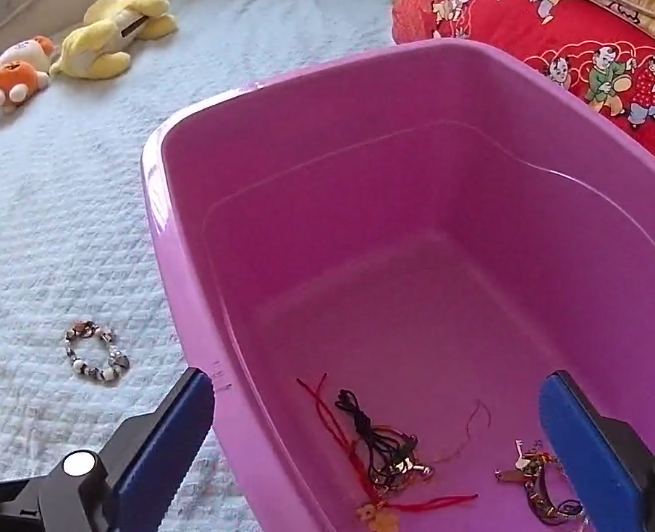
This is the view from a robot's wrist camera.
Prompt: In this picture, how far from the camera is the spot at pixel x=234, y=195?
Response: 28.9cm.

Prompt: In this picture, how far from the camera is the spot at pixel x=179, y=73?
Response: 65.7cm.

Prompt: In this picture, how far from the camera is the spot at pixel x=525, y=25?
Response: 33.0cm.

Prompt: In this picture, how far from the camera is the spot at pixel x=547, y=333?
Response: 33.0cm.

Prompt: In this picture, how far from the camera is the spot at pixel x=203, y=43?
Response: 72.2cm.

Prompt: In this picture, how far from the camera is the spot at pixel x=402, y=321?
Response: 36.0cm.

